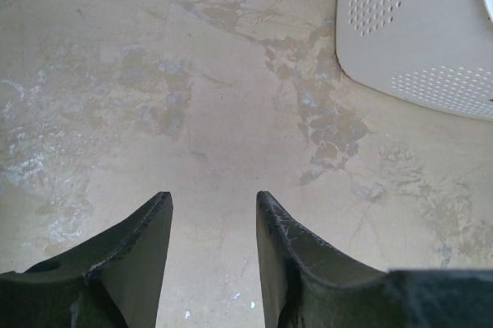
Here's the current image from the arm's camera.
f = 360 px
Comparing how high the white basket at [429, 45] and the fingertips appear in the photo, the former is higher.
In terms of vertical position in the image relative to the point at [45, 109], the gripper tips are further down.
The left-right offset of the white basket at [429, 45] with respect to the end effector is 0.174m to the right.
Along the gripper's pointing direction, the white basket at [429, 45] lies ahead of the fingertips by 0.180m.
